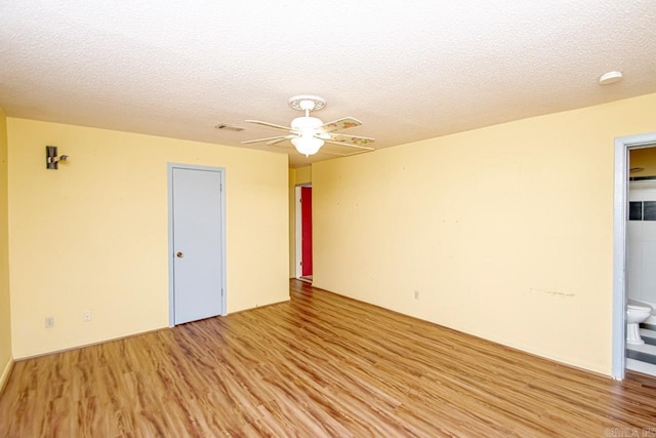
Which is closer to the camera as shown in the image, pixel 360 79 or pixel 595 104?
pixel 360 79

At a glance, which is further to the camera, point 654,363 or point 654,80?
point 654,363

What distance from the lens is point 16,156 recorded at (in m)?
3.09

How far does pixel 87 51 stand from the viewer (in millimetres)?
1792

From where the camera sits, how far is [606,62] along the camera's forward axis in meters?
1.96

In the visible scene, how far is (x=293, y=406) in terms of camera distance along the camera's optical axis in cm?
240

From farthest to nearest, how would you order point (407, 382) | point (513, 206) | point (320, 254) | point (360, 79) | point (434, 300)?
point (320, 254) > point (434, 300) > point (513, 206) > point (407, 382) > point (360, 79)

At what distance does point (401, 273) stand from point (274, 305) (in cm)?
210

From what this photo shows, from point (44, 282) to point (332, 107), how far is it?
349cm

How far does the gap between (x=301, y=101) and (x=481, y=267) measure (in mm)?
2777

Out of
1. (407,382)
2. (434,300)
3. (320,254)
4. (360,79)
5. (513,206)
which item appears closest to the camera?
(360,79)

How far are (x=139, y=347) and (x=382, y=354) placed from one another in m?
2.71

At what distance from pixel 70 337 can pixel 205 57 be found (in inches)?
136

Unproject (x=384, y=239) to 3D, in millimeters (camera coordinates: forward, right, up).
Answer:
(4793, 885, -319)

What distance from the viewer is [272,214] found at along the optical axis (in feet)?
16.6

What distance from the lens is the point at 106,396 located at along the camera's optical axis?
2.54m

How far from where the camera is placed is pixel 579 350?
9.63 ft

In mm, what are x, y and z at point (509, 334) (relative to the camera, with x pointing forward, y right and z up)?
(3404, 2010, -1280)

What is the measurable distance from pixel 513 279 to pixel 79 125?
5049 mm

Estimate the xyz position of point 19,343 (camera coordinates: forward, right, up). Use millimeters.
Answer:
(3131, -3130, -1260)

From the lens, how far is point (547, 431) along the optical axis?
211 cm

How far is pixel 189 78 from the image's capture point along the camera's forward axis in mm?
2158

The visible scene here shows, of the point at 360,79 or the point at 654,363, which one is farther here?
the point at 654,363
